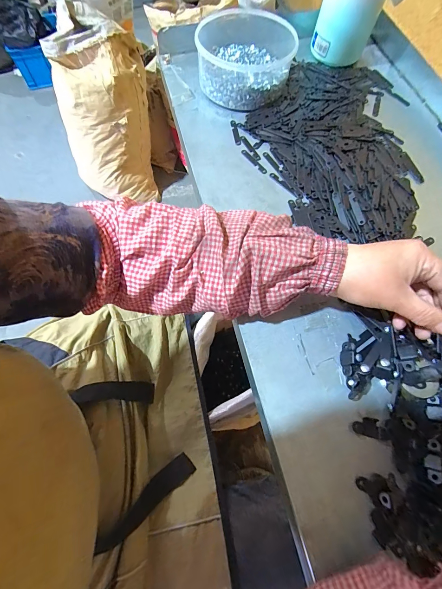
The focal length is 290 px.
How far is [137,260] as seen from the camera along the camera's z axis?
0.27 m

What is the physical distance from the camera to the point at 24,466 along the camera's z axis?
0.20m

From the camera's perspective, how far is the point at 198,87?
0.46m

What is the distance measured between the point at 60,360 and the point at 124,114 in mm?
982

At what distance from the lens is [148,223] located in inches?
10.76

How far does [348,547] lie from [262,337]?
18.3 cm

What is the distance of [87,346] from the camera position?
46.0cm

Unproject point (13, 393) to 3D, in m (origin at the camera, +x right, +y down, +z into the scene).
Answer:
(-0.149, 0.070, 0.209)

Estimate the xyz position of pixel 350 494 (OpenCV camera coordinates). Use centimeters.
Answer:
(11.2, 17.3, 26.5)

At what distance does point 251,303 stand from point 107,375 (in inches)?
11.64

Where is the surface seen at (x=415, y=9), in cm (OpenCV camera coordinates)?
(80.2, -117.7, 117.7)

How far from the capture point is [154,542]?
1.293 feet

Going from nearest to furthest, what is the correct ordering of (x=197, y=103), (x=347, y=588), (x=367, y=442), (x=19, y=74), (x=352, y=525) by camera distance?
(x=347, y=588), (x=352, y=525), (x=367, y=442), (x=197, y=103), (x=19, y=74)

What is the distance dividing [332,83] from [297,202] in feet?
0.89

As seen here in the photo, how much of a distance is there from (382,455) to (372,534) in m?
0.06

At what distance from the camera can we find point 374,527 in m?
0.25

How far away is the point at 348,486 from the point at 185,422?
289 mm

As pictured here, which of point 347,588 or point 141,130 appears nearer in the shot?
point 347,588

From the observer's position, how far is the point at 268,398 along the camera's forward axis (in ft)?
0.95

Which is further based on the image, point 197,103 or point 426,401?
point 197,103

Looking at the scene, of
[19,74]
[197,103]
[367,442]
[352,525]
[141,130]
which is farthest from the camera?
[19,74]

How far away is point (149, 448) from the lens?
1.558 feet

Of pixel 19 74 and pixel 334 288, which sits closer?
pixel 334 288
